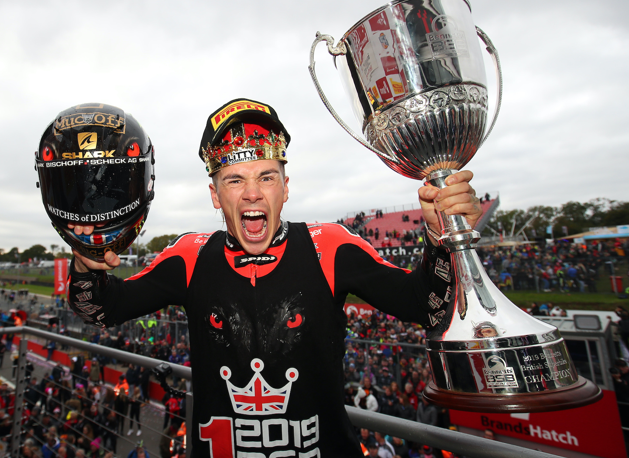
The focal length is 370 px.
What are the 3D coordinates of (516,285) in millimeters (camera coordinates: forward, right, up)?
(18464, 9821, -2749)

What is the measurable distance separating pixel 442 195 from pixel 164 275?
1.24m

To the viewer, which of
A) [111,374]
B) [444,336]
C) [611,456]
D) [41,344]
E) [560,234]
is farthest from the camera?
[560,234]

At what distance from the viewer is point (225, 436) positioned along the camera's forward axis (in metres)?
1.38

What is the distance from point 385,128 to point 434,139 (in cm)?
17

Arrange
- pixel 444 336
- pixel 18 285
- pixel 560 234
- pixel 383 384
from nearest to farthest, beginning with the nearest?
pixel 444 336
pixel 383 384
pixel 18 285
pixel 560 234

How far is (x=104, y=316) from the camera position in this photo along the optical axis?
1530 mm

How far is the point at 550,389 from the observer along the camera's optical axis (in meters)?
1.04

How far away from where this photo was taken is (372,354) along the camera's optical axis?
1022 cm

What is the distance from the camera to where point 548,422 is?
21.5ft

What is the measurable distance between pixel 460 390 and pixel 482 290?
0.32m

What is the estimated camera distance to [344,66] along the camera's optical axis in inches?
57.3

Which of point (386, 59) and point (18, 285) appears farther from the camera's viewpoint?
point (18, 285)

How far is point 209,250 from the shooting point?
170 cm

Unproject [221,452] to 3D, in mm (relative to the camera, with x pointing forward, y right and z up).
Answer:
(1381, -350, -846)

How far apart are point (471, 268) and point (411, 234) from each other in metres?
29.5

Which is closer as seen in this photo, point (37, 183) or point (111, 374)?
point (37, 183)

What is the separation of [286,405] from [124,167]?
1.07 m

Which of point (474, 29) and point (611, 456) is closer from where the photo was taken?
point (474, 29)

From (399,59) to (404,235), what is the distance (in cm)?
3042

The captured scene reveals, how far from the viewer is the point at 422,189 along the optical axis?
124 cm

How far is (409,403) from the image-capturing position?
820 cm

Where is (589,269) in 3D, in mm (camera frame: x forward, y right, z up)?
(16775, 12080, -1787)
